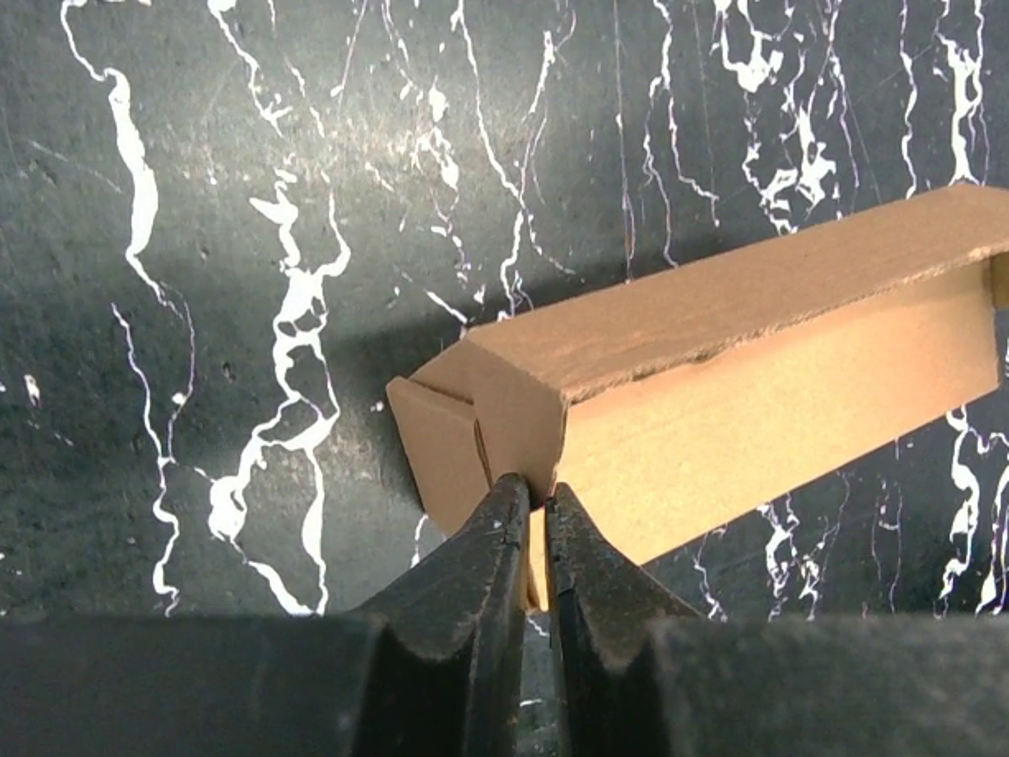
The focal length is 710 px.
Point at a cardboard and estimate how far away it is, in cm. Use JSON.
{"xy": [705, 382], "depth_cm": 18.4}
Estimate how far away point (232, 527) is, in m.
0.23
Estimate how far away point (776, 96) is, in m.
0.29
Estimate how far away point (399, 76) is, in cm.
22.5
